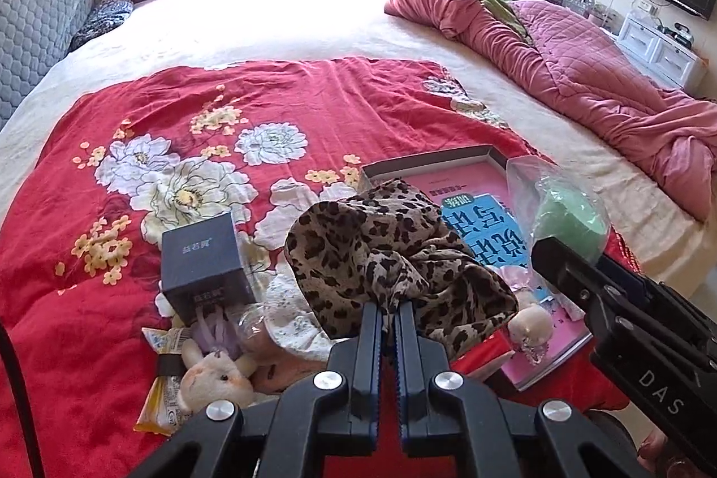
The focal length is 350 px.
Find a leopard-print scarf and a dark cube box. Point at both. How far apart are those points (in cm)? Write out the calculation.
Leopard-print scarf: at (388, 257), depth ≈ 12.6 cm
Dark cube box: at (204, 268), depth ≈ 24.6 cm
Gap across the image ≈ 14.8 cm
Depth gap = 24.6 − 12.6 = 12.0 cm
Total distance = √(gap across the image² + depth gap²) = √(14.8² + 12.0²) = 19.1 cm
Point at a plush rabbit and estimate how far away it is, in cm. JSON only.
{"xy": [219, 376], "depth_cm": 20.3}
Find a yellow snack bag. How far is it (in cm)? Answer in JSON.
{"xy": [165, 399], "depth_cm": 20.0}
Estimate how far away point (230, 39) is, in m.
0.745
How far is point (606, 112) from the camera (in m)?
0.675
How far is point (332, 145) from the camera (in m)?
0.483
